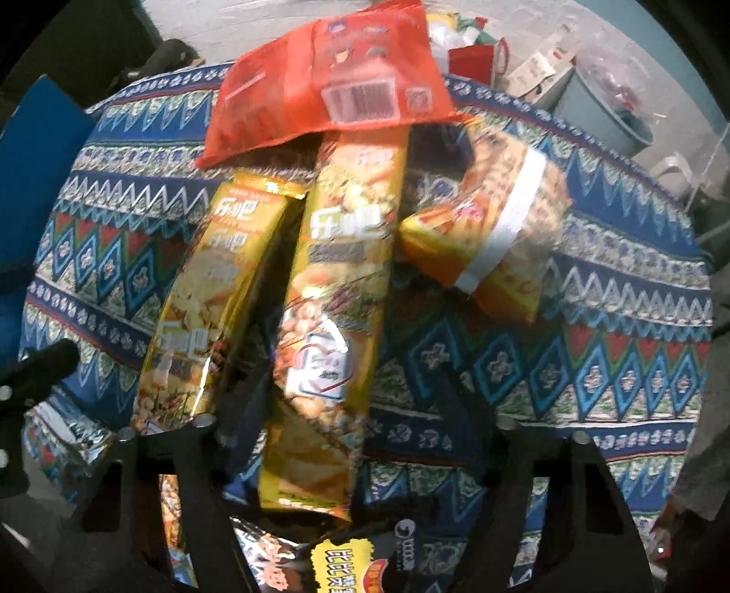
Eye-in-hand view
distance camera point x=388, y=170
10.9 cm.
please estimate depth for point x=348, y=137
I'd estimate 11.3 cm.
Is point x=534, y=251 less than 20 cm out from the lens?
yep
